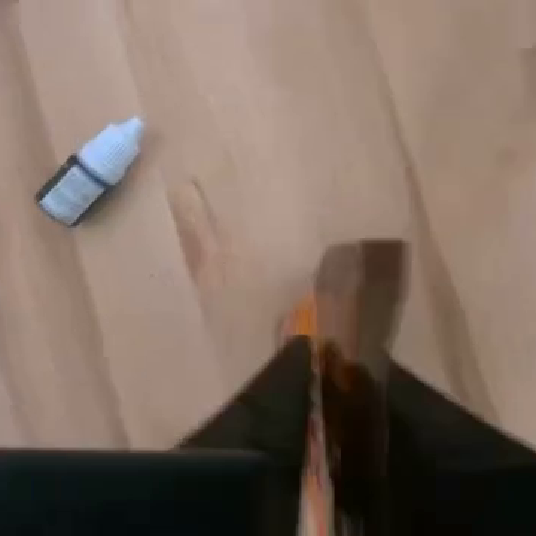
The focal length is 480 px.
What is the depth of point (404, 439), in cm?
6.4
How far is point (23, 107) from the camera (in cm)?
19.7
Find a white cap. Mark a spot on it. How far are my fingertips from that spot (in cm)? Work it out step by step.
Where the fingertips would meet: pixel (336, 352), depth ≈ 10.9 cm
White cap: pixel (109, 154), depth ≈ 18.0 cm
Ahead = object depth − fingertip depth = 18.0 − 10.9 = 7.1 cm
Right of the fingertips ≈ -7.8 cm
Down from the fingertips ≈ -6.2 cm
Total distance = √(ahead² + right² + down²) = √(7.1² + (-7.8)² + (-6.2)²) = 12.2 cm
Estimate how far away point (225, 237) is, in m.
0.187
